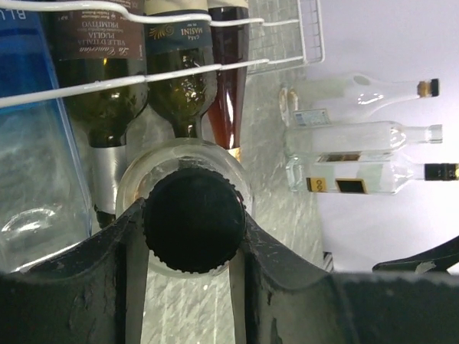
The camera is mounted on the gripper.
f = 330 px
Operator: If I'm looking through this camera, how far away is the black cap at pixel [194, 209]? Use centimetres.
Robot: 11.8 cm, roughly.
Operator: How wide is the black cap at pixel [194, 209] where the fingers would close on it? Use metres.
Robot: About 0.035 m across.
